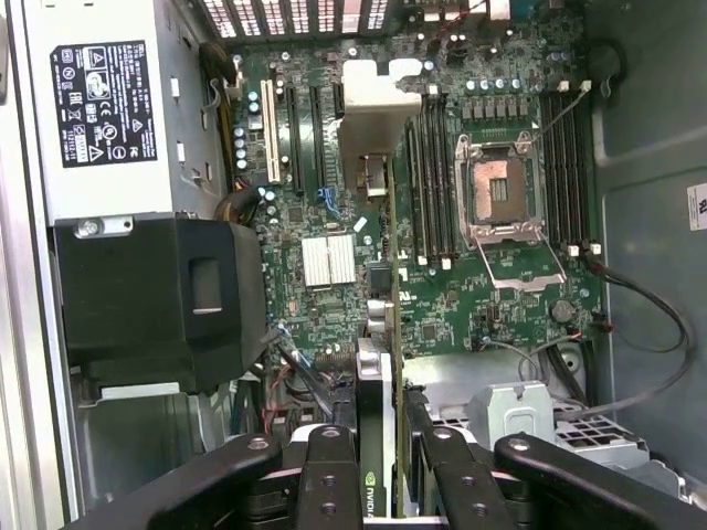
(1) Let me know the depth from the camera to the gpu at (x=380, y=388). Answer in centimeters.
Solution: 13.5 cm
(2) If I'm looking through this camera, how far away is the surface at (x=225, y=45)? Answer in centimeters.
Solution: 37.3 cm
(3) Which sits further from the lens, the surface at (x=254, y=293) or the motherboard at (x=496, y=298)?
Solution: the motherboard at (x=496, y=298)
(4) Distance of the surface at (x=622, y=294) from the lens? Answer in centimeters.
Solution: 37.1 cm
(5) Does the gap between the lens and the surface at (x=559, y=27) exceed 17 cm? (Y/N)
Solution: Y
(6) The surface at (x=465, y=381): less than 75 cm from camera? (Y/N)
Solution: Y
